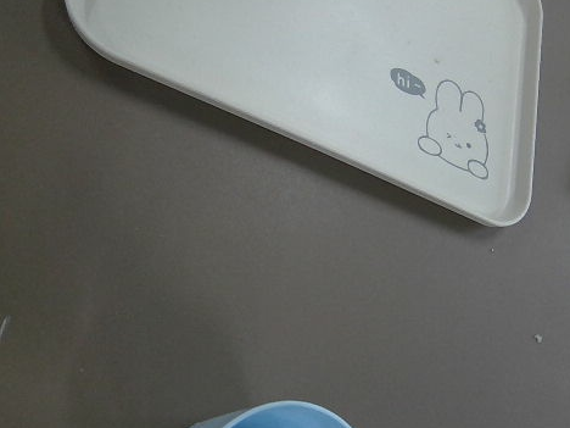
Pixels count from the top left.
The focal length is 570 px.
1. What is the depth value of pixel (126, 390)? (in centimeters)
25.1 centimeters
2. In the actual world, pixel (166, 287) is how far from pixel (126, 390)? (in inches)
2.0 inches
